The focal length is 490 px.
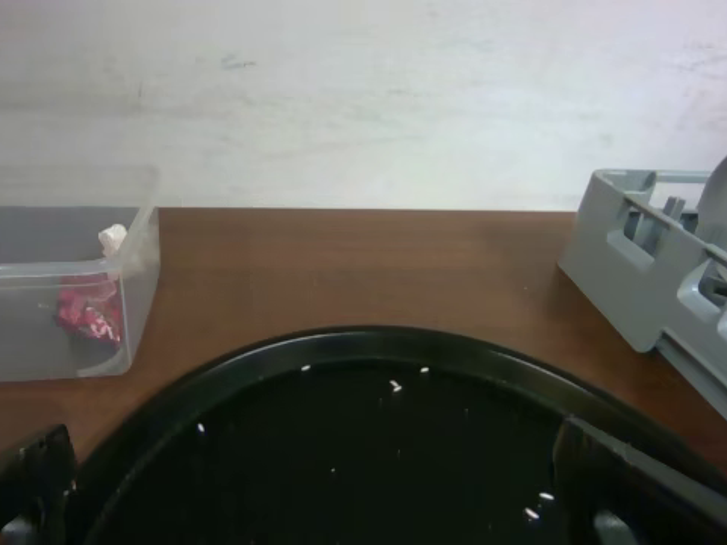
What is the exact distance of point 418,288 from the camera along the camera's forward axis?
0.472 metres

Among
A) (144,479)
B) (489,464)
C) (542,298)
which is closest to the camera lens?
(144,479)

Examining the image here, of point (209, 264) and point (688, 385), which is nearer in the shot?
point (688, 385)

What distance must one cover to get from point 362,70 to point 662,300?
0.374 metres

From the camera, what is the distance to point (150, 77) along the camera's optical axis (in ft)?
1.717

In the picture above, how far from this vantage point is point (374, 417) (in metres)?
0.319

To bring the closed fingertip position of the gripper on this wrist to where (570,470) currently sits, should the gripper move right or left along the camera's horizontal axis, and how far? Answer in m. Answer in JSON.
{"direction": "right", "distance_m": 0.048}

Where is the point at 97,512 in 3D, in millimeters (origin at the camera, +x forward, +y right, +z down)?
(233, -133, 120)

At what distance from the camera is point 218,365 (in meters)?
0.313

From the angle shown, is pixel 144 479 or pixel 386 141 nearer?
pixel 144 479

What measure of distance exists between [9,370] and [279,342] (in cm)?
17.9

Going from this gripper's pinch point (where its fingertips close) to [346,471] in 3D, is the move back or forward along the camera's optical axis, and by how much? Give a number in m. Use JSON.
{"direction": "forward", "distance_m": 0.185}

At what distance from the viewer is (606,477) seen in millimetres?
83

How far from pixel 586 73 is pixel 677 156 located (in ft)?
0.583

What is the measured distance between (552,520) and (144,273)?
0.310m

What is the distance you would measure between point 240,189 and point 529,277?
349 mm

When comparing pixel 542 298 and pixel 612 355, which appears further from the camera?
pixel 542 298

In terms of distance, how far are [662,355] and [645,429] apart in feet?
0.399

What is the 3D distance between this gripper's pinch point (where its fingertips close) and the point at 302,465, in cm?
20.2

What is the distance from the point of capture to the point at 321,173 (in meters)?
0.606

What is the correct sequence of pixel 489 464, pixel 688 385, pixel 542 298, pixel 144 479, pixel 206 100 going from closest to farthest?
pixel 144 479 < pixel 489 464 < pixel 688 385 < pixel 542 298 < pixel 206 100

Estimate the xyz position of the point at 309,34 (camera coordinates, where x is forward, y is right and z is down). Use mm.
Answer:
(527, -59, -258)

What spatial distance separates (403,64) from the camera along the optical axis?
0.557 metres

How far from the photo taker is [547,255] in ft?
1.822

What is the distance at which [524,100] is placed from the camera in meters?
0.598

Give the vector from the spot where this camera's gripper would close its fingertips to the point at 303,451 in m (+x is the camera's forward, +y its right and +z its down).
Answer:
(0.193, -0.026, 0.072)

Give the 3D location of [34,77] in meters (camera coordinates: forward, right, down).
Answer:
(0.504, -0.362, -0.214)
